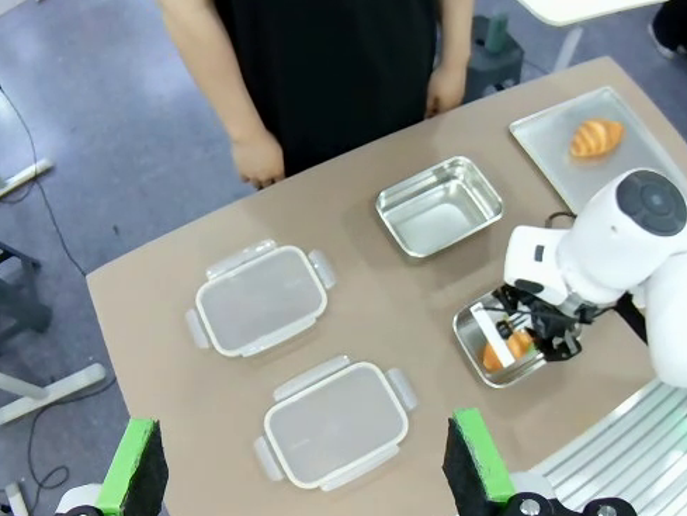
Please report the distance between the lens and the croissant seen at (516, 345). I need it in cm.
It's 54.7cm away.
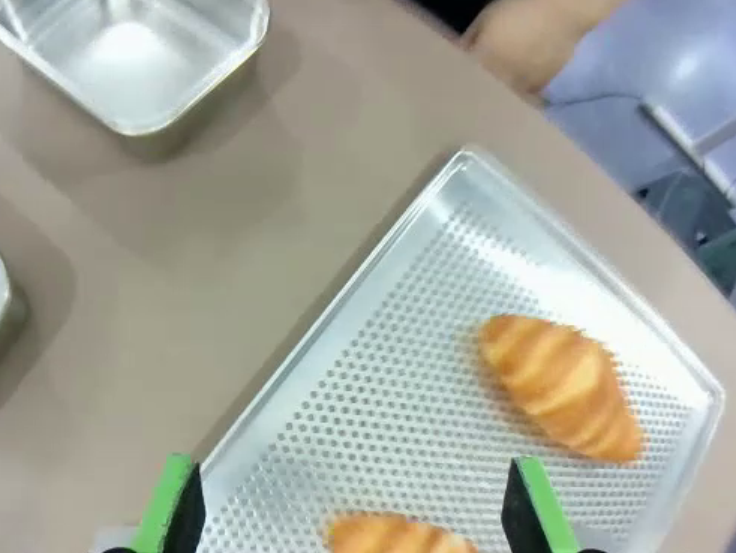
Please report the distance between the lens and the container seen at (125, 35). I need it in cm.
It's 35.4cm away.
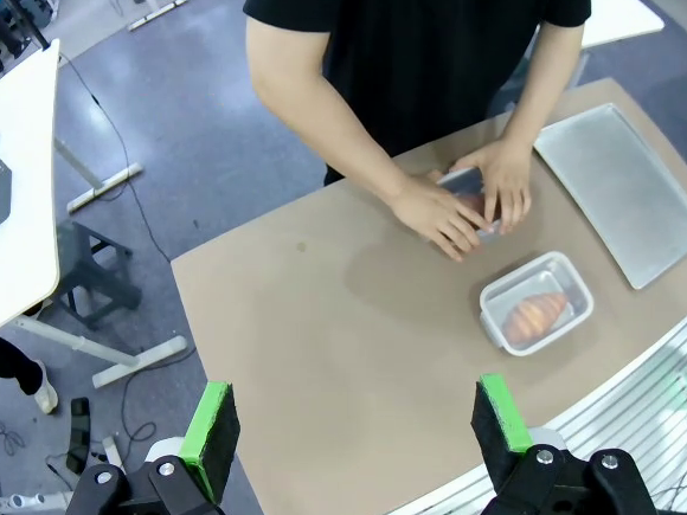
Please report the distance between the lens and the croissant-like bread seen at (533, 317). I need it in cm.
It's 67.9cm away.
